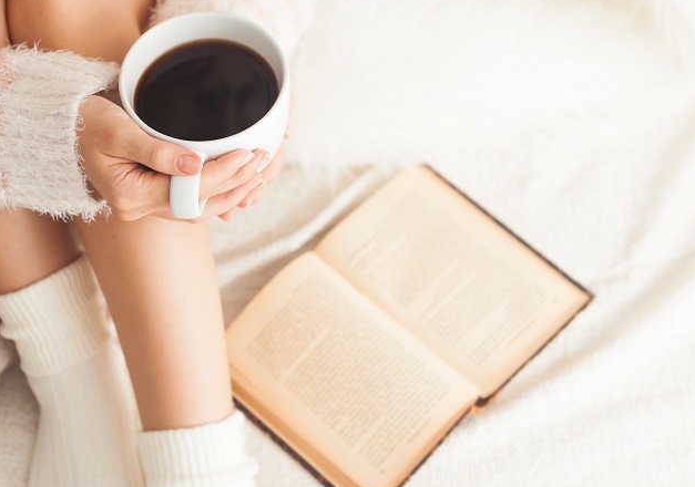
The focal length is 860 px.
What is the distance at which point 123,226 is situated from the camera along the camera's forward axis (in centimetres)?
67

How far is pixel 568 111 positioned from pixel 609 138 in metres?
0.06

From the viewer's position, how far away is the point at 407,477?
0.78m

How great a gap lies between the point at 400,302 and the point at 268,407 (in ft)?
0.54

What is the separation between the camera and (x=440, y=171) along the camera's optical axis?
933 mm

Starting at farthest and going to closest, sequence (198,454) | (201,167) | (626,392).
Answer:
(626,392) > (198,454) > (201,167)

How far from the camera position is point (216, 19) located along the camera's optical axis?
0.59 meters

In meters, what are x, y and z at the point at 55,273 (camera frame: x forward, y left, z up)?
(0.74, 0.25, -0.03)

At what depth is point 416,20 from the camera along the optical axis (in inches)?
35.3

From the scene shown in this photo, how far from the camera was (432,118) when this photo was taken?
91 cm

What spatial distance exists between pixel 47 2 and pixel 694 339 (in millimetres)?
663

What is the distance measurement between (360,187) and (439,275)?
13cm

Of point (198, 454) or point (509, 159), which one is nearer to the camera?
point (198, 454)

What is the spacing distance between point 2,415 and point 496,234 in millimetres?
505

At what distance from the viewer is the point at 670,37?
90cm

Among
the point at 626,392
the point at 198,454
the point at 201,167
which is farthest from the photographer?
the point at 626,392

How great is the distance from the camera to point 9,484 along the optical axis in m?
0.76

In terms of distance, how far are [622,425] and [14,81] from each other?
0.60 meters

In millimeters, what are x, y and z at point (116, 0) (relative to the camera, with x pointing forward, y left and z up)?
(707, 192, 203)

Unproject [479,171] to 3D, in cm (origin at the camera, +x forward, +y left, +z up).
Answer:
(94, -14, 8)

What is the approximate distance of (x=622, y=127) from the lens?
0.95 m

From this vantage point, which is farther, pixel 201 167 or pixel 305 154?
pixel 305 154

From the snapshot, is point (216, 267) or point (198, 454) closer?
point (198, 454)
